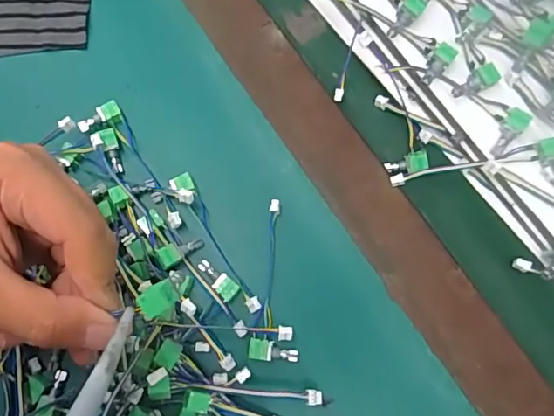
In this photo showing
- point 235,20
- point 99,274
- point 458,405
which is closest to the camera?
point 99,274

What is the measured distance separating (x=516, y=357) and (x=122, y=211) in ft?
0.820

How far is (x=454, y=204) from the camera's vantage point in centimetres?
35.5

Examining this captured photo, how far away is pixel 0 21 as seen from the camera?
1.156 feet

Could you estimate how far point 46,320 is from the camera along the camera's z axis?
19.8cm

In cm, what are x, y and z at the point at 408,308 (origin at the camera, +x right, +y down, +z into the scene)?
(7.7, 6.0, 31.4)

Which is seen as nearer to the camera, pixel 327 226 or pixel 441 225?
pixel 327 226

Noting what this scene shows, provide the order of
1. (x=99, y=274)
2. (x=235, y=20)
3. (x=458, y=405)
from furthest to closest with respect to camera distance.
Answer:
(x=235, y=20)
(x=458, y=405)
(x=99, y=274)

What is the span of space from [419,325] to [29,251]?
8.64 inches

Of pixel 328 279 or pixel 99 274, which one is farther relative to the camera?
pixel 328 279

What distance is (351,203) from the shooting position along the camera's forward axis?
12.83 inches

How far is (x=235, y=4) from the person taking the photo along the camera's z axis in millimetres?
361

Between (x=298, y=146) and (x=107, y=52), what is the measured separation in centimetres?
14.6

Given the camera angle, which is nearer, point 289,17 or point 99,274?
point 99,274

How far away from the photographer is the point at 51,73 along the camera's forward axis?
350 millimetres

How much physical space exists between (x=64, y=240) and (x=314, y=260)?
157 millimetres

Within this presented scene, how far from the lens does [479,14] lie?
1.030 ft

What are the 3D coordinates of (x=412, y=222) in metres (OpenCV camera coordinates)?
(0.082, 0.009, 0.324)

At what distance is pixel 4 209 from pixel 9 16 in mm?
214

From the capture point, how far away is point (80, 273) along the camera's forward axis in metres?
0.209

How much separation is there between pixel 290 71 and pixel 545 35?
0.147 m

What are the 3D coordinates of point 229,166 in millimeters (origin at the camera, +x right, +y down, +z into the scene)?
(-31, -26, 331)

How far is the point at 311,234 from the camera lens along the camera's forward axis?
32.2 cm
